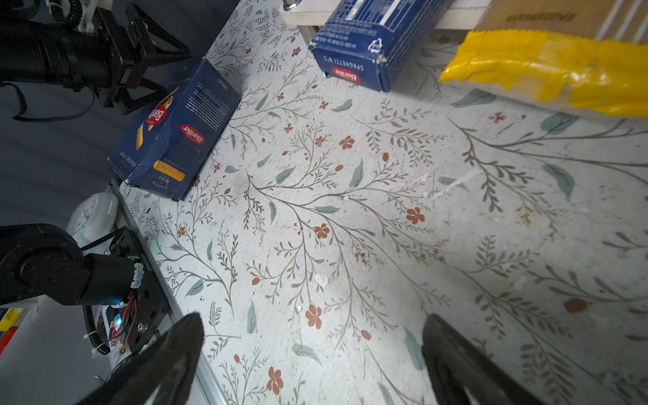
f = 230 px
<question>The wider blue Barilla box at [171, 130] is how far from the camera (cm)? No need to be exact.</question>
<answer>~31 centimetres</answer>
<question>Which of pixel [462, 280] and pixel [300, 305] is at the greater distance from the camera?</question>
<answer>Pixel [300, 305]</answer>
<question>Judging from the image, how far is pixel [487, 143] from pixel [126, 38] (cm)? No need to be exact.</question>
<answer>~40 centimetres</answer>
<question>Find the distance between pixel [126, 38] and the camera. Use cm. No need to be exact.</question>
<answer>~27 centimetres</answer>
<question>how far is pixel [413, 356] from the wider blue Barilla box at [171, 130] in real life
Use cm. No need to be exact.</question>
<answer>~36 centimetres</answer>
